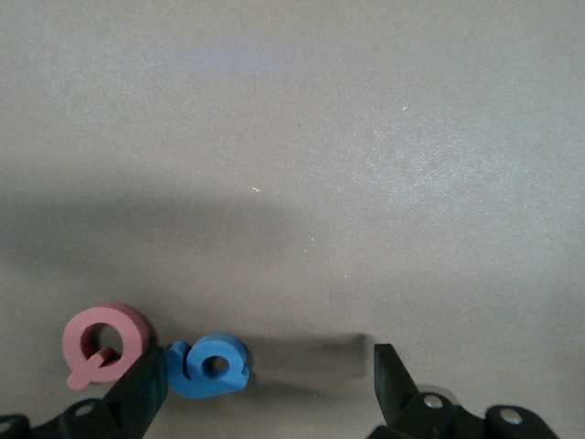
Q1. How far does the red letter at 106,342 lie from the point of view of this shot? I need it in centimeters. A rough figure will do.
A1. Roughly 15 cm

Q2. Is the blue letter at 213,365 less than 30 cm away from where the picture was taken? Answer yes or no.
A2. Yes

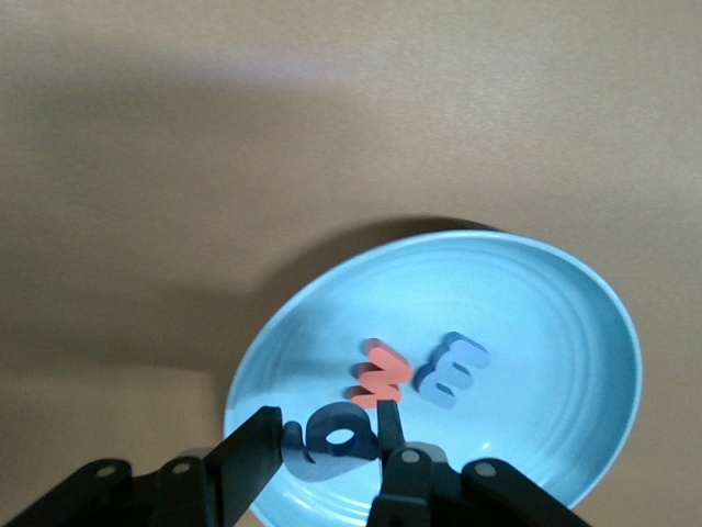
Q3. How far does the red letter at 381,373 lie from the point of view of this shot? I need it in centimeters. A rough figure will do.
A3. Roughly 20 cm

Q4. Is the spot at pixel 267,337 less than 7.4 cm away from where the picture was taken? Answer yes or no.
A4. No

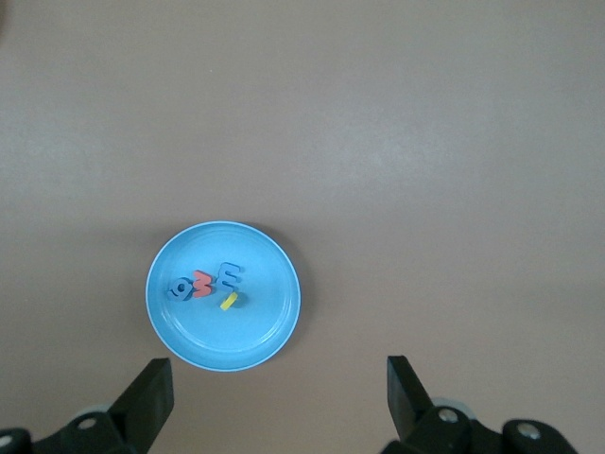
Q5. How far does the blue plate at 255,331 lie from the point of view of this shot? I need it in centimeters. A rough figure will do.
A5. Roughly 49 cm

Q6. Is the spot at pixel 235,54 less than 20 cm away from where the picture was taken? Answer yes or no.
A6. No

